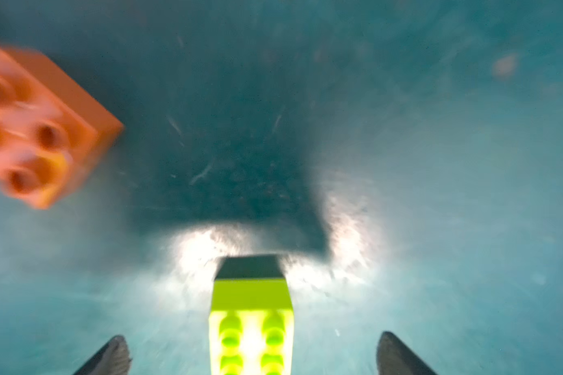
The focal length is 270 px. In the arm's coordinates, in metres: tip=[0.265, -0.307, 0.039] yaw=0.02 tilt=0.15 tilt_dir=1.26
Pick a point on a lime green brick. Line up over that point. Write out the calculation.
Lime green brick: pixel (248, 300)
Where the gripper would land: (252, 310)
Offset right in the picture ≈ -0.002 m
Offset up in the picture ≈ 0.000 m
Picture right, in the arm's axes = (cos(yaw), sin(yaw)) = (cos(0.02), sin(0.02)) = (1.000, 0.020)
Picture up, in the arm's axes = (-sin(yaw), cos(yaw)) = (-0.020, 1.000)
Move = offset right × picture right + offset up × picture up = -0.002 × (1.000, 0.020) + 0.000 × (-0.020, 1.000) = (-0.002, 0.000) m
Goal = tip + move = (0.265, -0.307) + (-0.002, 0.000) = (0.263, -0.307) m
Length of the move = √((-0.002)² + 0.000²) = 0.002 m
Lined up before the move (within 0.02 m)? 0.002 < 0.02, so yes
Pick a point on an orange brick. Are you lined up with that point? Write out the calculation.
Orange brick: pixel (26, 126)
Where the gripper would land: (252, 310)
Offset right in the picture ≈ -0.069 m
Offset up in the picture ≈ 0.064 m
Picture right, in the arm's axes = (cos(yaw), sin(yaw)) = (cos(0.02), sin(0.02)) = (1.000, 0.020)
Picture up, in the arm's axes = (-sin(yaw), cos(yaw)) = (-0.020, 1.000)
Move = offset right × picture right + offset up × picture up = -0.069 × (1.000, 0.020) + 0.064 × (-0.020, 1.000) = (-0.070, 0.063) m
Goal = tip + move = (0.265, -0.307) + (-0.070, 0.063) = (0.195, -0.244) m
Length of the move = √((-0.070)² + 0.063²) = 0.094 m
Lined up (within 0.02 m)? 0.094 ≥ 0.02, so no
